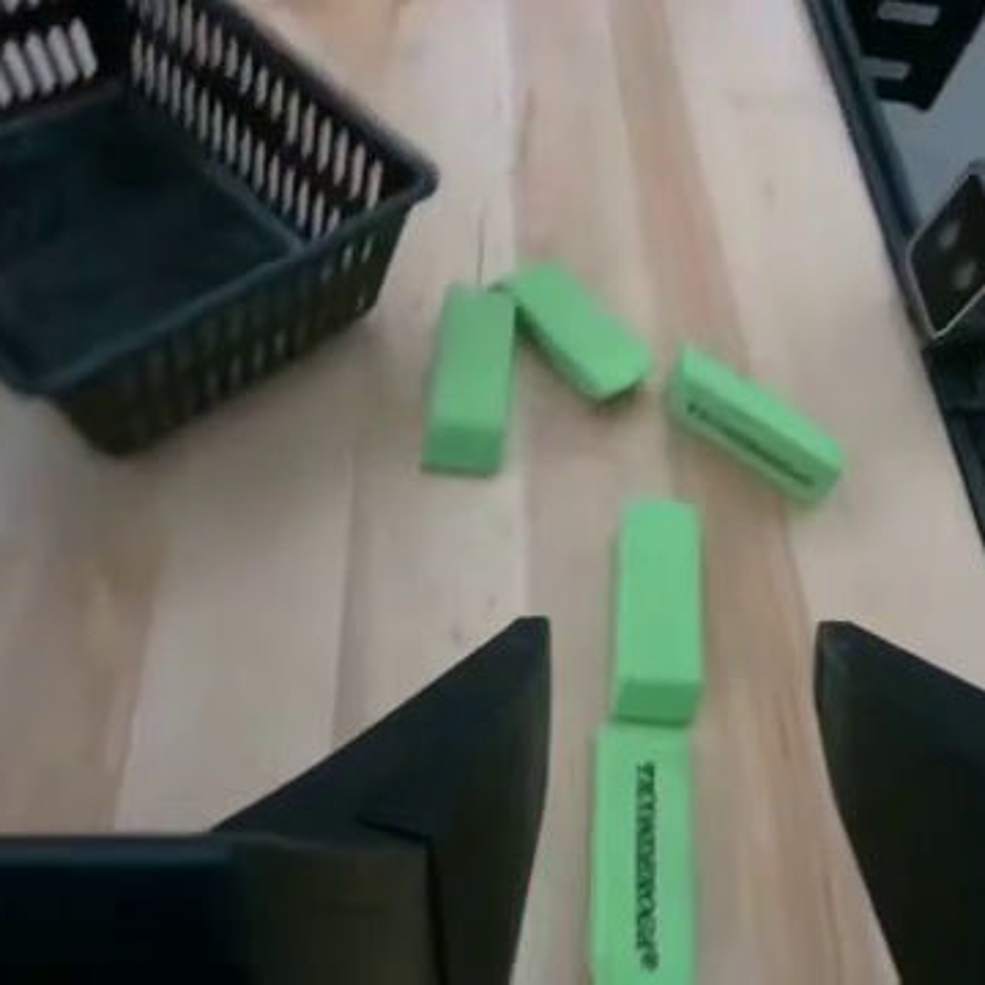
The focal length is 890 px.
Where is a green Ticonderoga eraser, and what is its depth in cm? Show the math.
Position in the image: (726, 409)
Opposite edges: (673, 372), (837, 482)
Apparent span = √((837 − 673)² + (482 − 372)²) = 197 px
Physical span ≈ 5.6 cm
Depth = focal length × physical span ÷ apparent span = 890 × 5.6 ÷ 197 = 25.3 cm
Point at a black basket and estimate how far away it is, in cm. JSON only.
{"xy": [138, 195], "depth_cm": 26.8}
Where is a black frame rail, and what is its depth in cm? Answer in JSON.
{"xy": [969, 395], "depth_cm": 29.7}
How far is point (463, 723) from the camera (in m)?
0.076
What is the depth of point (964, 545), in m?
0.269
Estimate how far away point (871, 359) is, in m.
0.301
